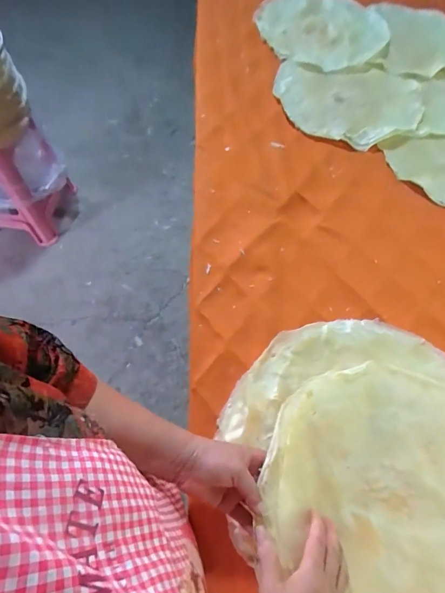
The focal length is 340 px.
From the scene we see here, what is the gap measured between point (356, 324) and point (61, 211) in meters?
1.554

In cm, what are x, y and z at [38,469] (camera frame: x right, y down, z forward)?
(-11.3, 10.6, 21.1)

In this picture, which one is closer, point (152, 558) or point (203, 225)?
point (152, 558)

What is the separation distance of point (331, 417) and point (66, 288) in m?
1.409

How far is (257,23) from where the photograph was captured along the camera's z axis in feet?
3.416

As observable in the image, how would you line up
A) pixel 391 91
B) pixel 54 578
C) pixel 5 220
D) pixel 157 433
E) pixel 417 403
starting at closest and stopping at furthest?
pixel 54 578
pixel 157 433
pixel 417 403
pixel 391 91
pixel 5 220

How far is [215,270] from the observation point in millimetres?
634

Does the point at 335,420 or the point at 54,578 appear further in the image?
the point at 335,420

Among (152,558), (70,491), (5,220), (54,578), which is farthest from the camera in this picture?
(5,220)

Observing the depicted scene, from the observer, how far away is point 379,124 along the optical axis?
840mm

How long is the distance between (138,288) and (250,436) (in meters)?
1.102

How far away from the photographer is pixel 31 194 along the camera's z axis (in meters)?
1.372

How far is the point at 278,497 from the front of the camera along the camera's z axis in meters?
0.413

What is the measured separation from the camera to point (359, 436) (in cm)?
49.1

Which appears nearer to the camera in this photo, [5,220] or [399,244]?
[399,244]

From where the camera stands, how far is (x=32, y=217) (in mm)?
1455

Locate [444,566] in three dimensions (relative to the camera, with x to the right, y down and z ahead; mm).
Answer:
(279, 339, 431)

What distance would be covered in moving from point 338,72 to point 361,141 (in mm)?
284

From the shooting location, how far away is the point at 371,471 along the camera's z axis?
1.564 feet

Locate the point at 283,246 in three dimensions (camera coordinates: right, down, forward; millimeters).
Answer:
(120, -99, 670)

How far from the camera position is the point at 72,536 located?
203 mm

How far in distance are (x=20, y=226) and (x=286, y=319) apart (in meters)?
1.339

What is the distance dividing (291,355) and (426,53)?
1.037m
